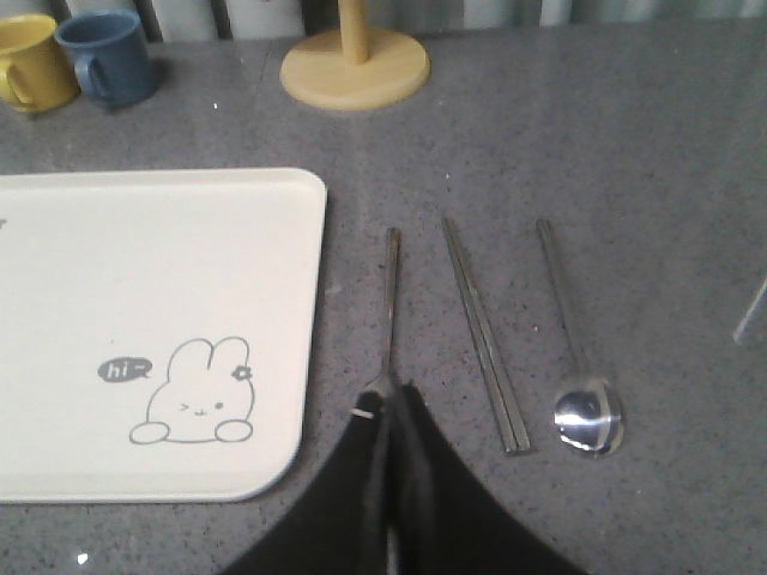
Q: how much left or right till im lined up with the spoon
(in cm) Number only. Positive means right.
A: 11.3
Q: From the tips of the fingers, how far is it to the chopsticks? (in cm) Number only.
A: 25.7
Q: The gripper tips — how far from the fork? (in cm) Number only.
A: 27.1
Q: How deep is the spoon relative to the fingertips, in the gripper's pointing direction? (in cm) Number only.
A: 22.1
